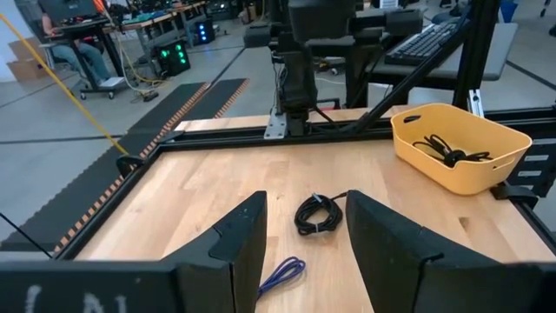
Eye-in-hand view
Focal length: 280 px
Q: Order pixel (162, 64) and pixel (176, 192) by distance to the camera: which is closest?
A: pixel (176, 192)
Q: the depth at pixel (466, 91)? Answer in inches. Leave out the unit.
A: 22.5
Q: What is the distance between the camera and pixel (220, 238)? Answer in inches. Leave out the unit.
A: 2.7
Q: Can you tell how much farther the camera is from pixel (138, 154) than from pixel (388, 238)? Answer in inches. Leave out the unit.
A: 96.6
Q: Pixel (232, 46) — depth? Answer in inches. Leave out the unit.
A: 228.8
